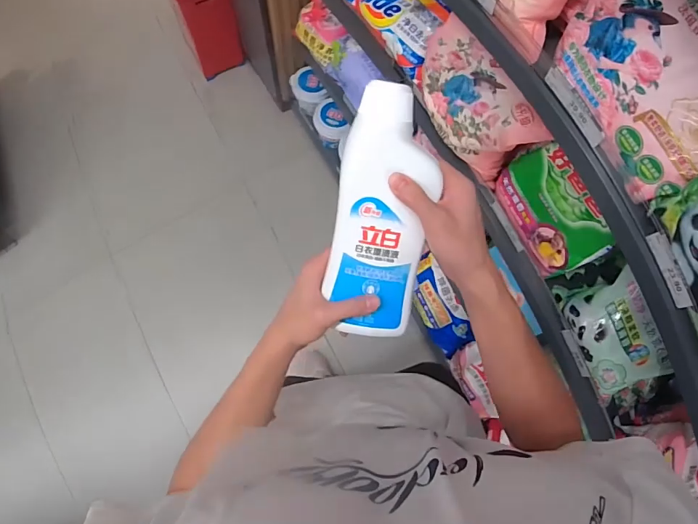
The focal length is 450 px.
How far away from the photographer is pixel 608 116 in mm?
437

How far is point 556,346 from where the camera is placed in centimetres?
79.3

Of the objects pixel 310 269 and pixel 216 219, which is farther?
pixel 216 219

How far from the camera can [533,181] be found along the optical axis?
0.685 m

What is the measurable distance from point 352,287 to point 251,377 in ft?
0.478

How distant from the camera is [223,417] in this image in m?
0.455

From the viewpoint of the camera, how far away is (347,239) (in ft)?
1.348

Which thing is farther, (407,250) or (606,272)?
(606,272)

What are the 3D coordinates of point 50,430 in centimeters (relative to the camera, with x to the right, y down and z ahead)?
(-119.8, 69.6, 142.7)

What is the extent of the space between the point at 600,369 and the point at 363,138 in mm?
610

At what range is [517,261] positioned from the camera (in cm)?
81.4

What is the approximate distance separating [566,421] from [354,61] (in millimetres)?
929

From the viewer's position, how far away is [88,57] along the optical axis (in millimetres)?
1879

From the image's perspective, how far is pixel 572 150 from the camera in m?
0.505

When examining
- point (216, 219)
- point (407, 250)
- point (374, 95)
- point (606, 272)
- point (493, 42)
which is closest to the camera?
point (374, 95)

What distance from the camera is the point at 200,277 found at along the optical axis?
165.9cm

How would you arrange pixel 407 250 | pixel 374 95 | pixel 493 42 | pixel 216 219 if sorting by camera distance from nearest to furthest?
pixel 374 95 → pixel 407 250 → pixel 493 42 → pixel 216 219

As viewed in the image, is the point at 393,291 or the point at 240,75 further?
the point at 240,75

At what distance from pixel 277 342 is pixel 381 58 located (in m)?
0.690

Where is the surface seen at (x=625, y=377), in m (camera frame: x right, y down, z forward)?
(0.483, 0.192, 0.645)

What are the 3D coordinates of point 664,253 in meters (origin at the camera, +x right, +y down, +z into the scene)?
(0.382, -0.011, 0.438)

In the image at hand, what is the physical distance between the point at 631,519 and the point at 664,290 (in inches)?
14.28

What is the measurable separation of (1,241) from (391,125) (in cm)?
200.7
